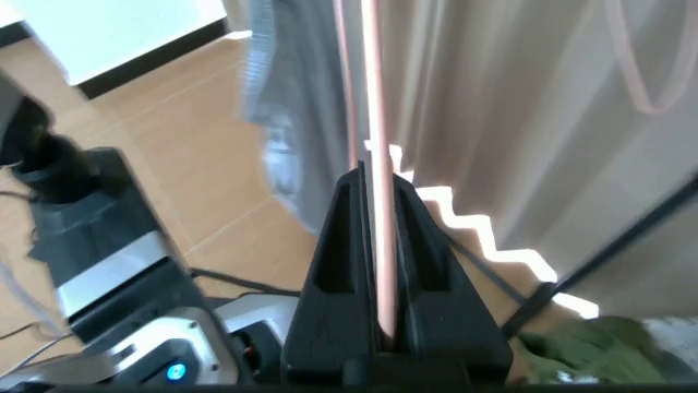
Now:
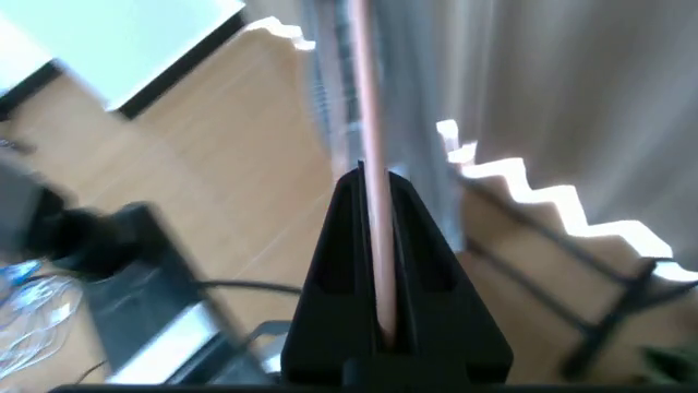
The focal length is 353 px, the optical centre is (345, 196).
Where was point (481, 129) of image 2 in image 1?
[420, 157]
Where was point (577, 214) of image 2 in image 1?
[489, 241]
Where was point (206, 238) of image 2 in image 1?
hidden
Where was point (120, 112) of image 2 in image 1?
[80, 89]
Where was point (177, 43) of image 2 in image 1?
[154, 35]
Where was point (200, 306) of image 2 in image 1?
[152, 233]
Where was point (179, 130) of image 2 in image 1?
[140, 116]
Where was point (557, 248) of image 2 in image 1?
[471, 267]
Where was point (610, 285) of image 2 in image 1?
[511, 301]
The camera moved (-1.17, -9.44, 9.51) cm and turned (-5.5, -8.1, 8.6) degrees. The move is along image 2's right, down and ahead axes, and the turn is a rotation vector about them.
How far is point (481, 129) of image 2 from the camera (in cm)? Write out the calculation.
Same point in image 1: (420, 157)
Lens distortion: small
With the camera's turn undone = (420, 157) rotated by (5.5, 8.1, -8.6) degrees = (466, 105)
Parallax in y = 105 − 129 = -24 px
Pixels from centre = 105 − 196 = -91 px
Depth = (focal length × move down − pixels from centre × move ahead) ÷ parallax = (353 × (-9.44) − (-91) × 9.51) ÷ (-24) = (-3332.32 − (-865.41)) ÷ (-24) = -2466.91 ÷ (-24) = 102.8 cm
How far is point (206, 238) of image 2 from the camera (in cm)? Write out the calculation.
Same point in image 1: hidden, so can't triangulate
Depth ≈ 130.0 cm
